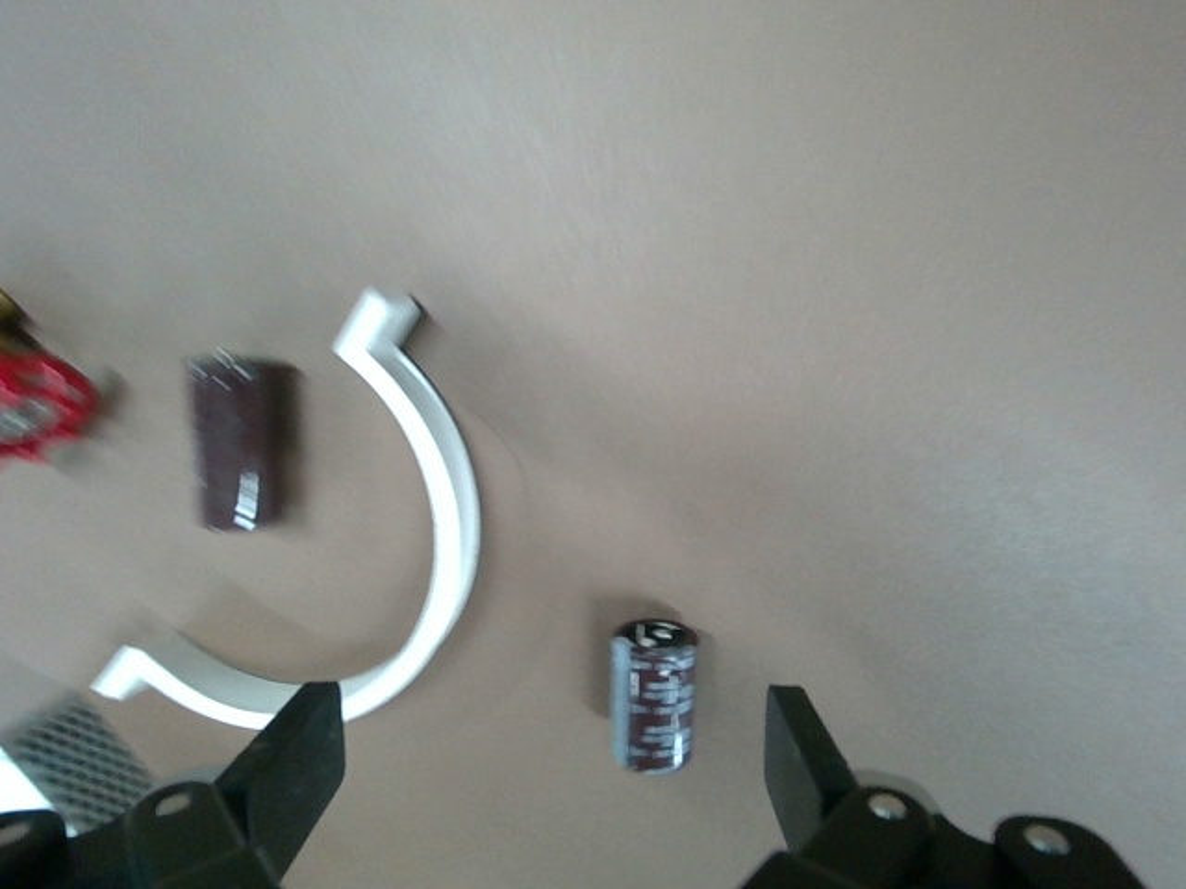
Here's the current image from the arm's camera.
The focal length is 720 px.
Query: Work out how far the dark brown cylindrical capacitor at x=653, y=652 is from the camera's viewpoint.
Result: Approximately 25.0 centimeters.
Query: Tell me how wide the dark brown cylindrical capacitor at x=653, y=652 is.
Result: It's about 3.0 centimeters across.
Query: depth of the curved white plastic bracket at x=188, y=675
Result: Looks like 28.4 centimeters.
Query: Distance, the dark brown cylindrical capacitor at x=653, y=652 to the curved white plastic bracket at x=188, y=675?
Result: roughly 18.7 centimeters
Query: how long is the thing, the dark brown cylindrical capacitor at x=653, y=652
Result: I'd guess 5.4 centimeters.
